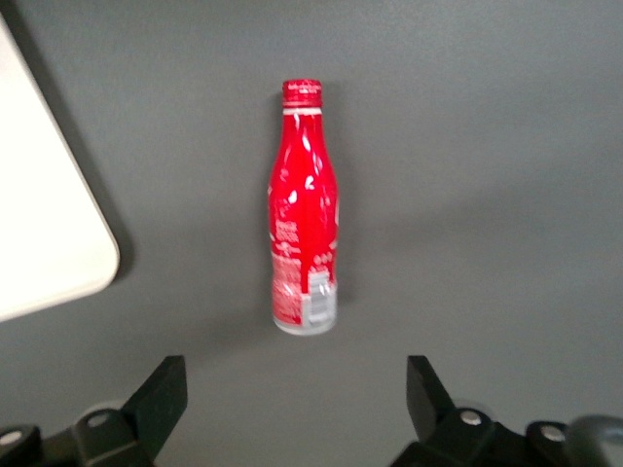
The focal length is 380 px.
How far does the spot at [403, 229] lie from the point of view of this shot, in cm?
32 cm

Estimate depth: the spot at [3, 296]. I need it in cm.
31 cm

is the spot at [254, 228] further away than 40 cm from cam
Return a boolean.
false

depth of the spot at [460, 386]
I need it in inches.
15 in

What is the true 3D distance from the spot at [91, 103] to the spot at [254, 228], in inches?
6 in

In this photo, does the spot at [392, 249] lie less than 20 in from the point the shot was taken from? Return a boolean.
true

